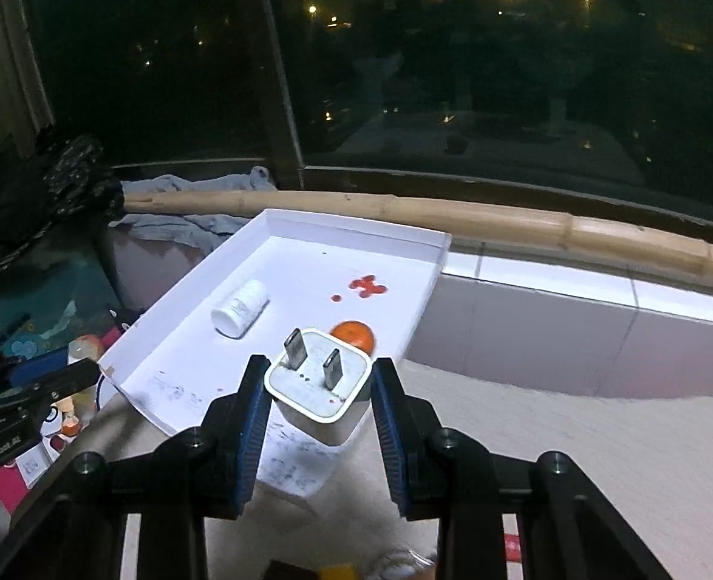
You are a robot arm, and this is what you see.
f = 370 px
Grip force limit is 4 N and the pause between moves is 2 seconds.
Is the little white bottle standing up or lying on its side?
Lying on its side
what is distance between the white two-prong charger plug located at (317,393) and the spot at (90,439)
It's about 30.4 centimetres.
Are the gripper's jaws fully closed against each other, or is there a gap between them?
Partly open, with a gap
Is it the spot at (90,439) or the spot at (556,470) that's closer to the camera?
The closer one is the spot at (556,470).
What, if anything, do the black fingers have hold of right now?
They are holding a white charger plug with two metal prongs.
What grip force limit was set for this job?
The grip force limit is 4 N.
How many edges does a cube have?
Twelve
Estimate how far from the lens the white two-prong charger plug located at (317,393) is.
That's 11.4 centimetres.
